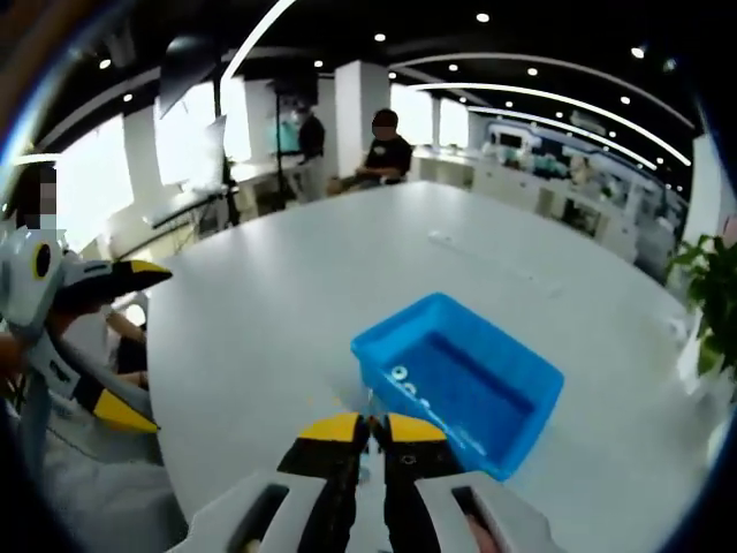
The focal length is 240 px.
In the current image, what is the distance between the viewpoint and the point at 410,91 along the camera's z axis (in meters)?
3.65

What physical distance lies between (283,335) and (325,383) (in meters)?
0.09

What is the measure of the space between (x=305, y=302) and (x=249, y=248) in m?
0.27

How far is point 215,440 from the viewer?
170mm

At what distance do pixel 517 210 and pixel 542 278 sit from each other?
50.8 cm

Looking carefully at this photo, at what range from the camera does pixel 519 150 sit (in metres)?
3.37

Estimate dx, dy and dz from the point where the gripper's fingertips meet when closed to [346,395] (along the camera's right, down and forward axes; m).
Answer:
(-0.029, 0.038, 0.099)

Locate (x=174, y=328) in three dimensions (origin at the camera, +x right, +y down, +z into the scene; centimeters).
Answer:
(-30.9, 5.5, 29.0)

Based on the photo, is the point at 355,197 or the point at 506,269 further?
the point at 355,197

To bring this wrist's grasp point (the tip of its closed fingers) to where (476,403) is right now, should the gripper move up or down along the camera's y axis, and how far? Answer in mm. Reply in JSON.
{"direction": "down", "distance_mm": 46}

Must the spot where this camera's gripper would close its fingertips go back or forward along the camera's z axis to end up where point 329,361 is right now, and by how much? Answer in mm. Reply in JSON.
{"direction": "forward", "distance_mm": 134}

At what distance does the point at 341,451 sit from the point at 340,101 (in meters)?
4.45

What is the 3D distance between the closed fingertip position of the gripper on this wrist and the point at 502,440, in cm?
14.6

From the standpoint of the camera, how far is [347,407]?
0.700 feet

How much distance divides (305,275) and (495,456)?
369mm

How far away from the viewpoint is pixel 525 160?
11.241 ft

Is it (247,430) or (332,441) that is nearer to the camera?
(332,441)

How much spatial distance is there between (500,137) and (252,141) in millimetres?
4469

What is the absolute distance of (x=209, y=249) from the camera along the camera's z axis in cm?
51.8

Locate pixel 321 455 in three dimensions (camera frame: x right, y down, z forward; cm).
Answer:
(-1.6, 5.2, 6.5)

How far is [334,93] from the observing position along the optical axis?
3.25m

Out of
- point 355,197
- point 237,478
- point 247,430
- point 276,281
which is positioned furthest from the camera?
point 355,197

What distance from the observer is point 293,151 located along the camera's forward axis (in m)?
1.50

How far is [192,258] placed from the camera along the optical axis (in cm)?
48.3

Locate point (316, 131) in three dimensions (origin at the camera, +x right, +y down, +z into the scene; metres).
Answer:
(-0.556, -1.632, 2.032)

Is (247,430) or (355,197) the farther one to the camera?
(355,197)

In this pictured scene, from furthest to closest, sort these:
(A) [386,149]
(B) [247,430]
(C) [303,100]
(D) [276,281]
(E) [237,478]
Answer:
(A) [386,149] > (C) [303,100] > (D) [276,281] > (B) [247,430] > (E) [237,478]
